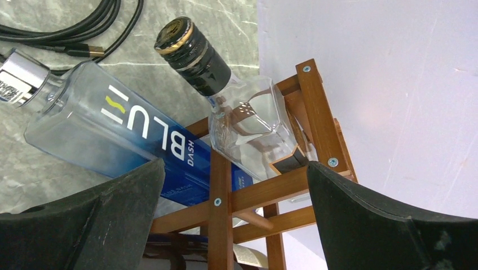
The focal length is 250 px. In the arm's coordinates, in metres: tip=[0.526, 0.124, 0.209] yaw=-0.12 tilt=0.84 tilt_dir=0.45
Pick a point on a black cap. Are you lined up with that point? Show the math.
Black cap: at (183, 46)
Where the gripper would land if lowered straight down: (151, 114)
Offset right in the image ≈ -0.005 m (as if seen from straight overhead; perspective puts the point's pixel right of the landing spot)
Offset up in the image ≈ 0.066 m
Image right, in the arm's axes = (cos(yaw), sin(yaw)) = (cos(-0.12), sin(-0.12)) = (0.993, -0.120)
Image up, in the arm's axes = (-sin(yaw), cos(yaw)) = (0.120, 0.993)
Move = offset right × image right + offset up × image up = -0.005 × (0.993, -0.120) + 0.066 × (0.120, 0.993) = (0.003, 0.066) m
Goal = tip + move = (0.526, 0.124) + (0.003, 0.066) = (0.529, 0.190) m
Distance to move = √(0.003² + 0.066²) = 0.066 m
Lined up (within 0.02 m)? 0.066 ≥ 0.02, so no
